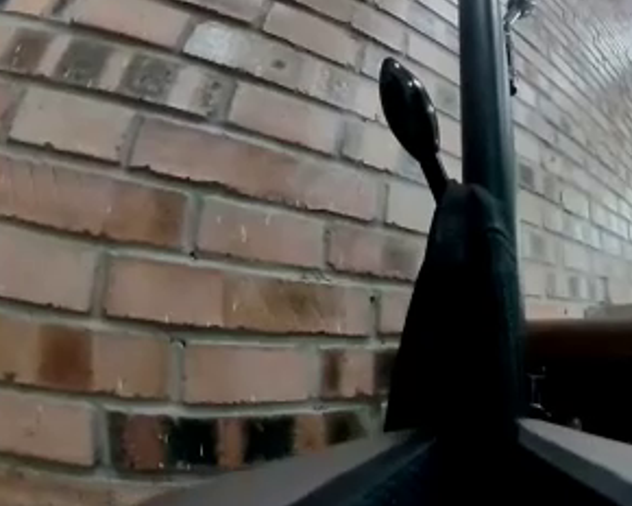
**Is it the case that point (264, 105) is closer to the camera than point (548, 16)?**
Yep.

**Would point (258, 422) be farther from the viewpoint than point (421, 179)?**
Nope.

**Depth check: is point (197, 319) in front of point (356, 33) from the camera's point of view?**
Yep.

